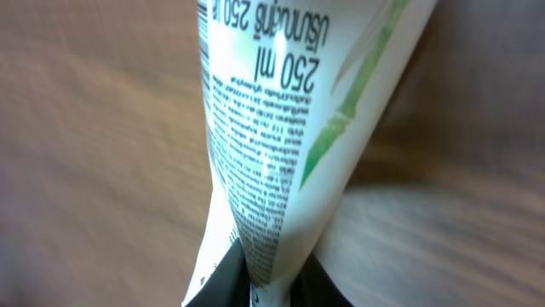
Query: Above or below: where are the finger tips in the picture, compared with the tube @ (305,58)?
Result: below
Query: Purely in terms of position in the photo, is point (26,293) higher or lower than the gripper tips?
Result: lower
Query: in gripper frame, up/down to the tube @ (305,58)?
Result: 65 millimeters up
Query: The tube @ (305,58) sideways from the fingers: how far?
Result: 7 millimeters to the right
